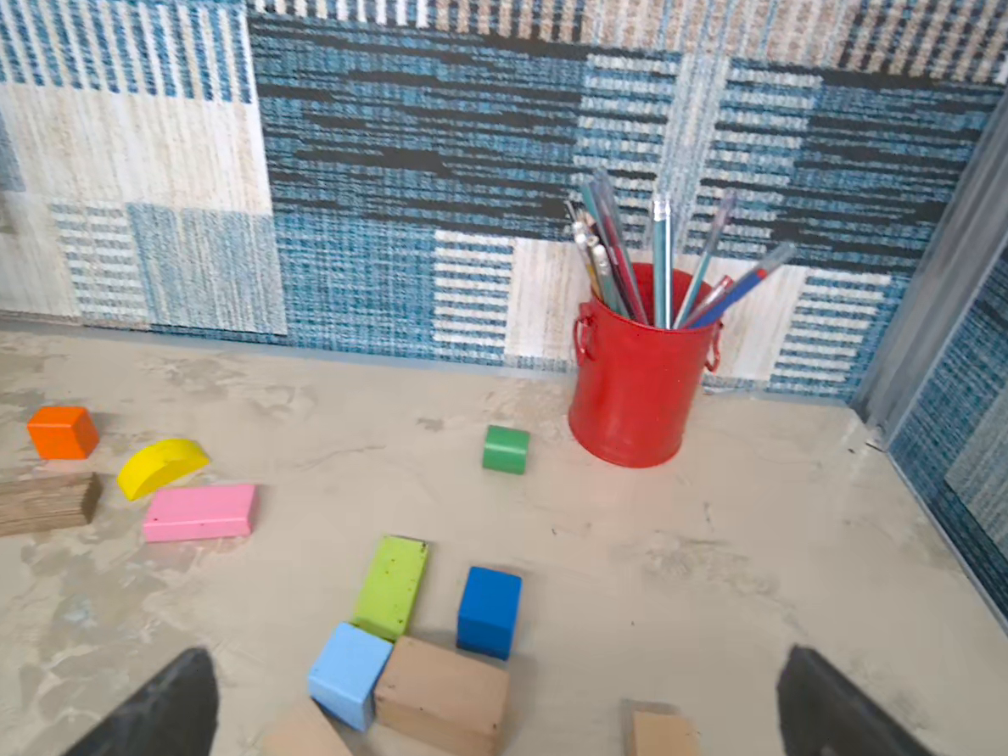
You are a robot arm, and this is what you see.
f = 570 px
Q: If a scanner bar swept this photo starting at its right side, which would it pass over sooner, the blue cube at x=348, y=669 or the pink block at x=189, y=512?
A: The blue cube.
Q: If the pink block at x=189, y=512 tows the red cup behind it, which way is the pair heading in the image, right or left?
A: Left.
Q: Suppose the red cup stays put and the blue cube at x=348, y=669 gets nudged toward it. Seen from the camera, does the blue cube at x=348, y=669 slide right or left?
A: Right.
